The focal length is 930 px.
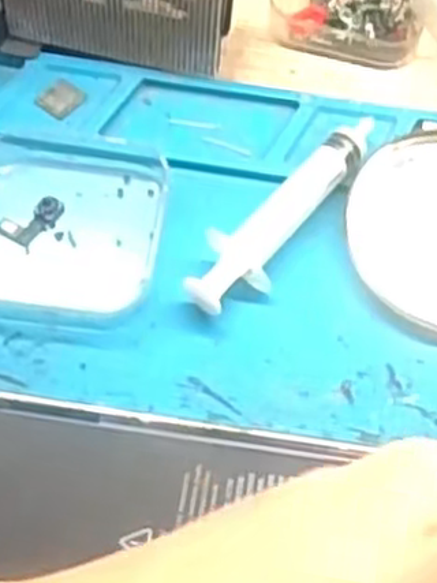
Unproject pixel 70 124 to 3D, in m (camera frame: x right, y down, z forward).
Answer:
(-0.052, -0.059, 0.328)

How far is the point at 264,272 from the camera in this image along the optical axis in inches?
11.70

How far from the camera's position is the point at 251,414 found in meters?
0.28

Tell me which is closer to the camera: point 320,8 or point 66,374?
point 66,374

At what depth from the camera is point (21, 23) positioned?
338 millimetres

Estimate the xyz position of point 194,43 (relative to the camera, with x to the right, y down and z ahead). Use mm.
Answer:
(-9, -92, 338)

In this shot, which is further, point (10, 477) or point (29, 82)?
point (29, 82)

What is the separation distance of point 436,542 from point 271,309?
14.5cm

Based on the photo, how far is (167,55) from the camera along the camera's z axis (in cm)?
34.3

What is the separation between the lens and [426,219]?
30.8 cm

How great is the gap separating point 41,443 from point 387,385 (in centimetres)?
10.4

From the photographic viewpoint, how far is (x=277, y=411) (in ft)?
0.92

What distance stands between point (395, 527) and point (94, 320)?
5.90 inches

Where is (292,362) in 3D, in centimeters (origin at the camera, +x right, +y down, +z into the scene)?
(2.3, 2.2, 29.0)

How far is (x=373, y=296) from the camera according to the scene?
11.80 inches

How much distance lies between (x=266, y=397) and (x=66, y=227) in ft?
0.29

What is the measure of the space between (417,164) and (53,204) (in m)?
0.12

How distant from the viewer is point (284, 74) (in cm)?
35.6

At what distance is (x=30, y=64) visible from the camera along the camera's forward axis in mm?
339

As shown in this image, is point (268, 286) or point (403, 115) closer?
point (268, 286)

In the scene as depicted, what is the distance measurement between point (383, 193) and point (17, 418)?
13.7 centimetres

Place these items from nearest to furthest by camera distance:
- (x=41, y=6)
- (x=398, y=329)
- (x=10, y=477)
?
(x=10, y=477) → (x=398, y=329) → (x=41, y=6)

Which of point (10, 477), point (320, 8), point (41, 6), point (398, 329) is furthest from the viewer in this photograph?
point (320, 8)
